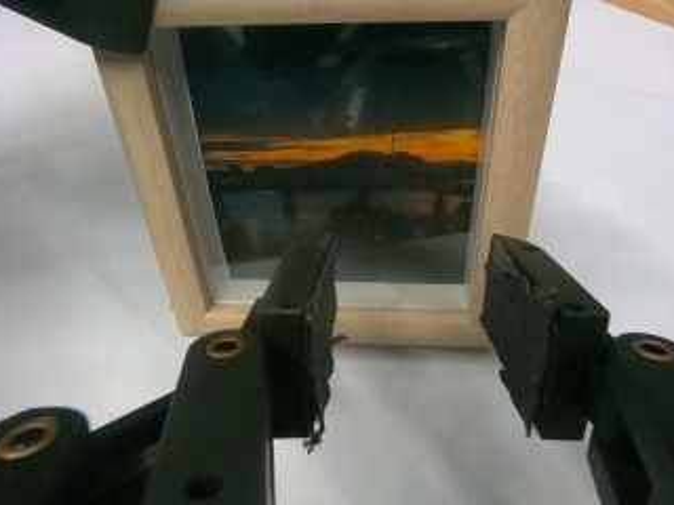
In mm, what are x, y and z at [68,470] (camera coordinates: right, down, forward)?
(-30, 25, 54)

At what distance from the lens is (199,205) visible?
0.134 meters

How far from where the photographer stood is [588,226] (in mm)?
196

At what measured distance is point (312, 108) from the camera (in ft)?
0.360

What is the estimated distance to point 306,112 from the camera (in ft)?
0.363

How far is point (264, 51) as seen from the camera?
100mm

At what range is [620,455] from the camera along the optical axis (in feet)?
0.206

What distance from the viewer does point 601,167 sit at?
21.6 centimetres

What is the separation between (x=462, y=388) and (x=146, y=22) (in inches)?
5.70

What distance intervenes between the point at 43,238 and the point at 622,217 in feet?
0.876

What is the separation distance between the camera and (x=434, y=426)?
0.153 metres

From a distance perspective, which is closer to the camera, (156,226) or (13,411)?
(156,226)

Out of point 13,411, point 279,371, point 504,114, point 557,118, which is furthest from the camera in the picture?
point 557,118

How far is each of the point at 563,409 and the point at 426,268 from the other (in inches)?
2.81

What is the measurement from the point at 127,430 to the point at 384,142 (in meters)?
0.082

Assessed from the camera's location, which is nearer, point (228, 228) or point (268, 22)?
point (268, 22)

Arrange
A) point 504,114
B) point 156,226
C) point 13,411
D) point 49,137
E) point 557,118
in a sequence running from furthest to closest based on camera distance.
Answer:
point 49,137 > point 557,118 > point 13,411 > point 156,226 > point 504,114

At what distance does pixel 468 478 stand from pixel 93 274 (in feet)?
0.568

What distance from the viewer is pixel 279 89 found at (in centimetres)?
10.7

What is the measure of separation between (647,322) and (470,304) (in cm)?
8.0

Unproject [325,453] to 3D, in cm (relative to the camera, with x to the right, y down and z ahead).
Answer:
(-0.4, 6.7, 15.2)

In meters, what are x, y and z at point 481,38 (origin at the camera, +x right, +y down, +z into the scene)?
(0.030, -0.045, 0.093)

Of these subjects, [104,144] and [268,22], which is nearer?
[268,22]
